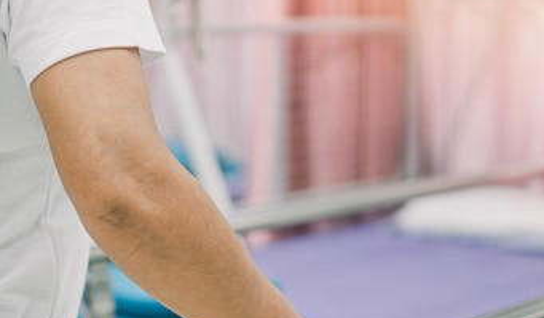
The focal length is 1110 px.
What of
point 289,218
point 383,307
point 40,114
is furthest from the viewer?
point 383,307

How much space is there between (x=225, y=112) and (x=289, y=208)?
7.11ft

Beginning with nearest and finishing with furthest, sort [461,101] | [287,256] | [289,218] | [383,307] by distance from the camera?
[289,218], [383,307], [287,256], [461,101]

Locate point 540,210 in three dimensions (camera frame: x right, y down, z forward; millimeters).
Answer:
(721, 137, 2978)

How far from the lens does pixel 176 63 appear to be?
2704 millimetres

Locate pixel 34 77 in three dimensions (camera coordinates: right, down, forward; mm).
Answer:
(-152, -52, 721)

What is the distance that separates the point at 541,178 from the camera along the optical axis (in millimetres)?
3470

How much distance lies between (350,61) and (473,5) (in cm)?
48

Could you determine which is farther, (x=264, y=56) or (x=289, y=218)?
(x=264, y=56)

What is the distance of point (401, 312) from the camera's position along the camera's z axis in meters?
2.39

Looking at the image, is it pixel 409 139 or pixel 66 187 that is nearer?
pixel 66 187

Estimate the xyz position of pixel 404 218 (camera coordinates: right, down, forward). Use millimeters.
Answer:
(382, 170, 3205)

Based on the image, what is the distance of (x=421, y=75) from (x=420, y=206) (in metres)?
0.67

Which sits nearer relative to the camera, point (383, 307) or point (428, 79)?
point (383, 307)

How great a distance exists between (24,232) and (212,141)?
3128 mm

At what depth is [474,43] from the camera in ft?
11.6

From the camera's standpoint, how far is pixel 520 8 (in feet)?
11.0

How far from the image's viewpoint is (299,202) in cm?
189

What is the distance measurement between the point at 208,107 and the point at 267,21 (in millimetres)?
522

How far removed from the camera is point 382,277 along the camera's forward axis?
271 cm

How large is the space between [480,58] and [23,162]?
9.24ft

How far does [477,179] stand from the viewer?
2243 millimetres

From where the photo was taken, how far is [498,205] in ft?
10.0
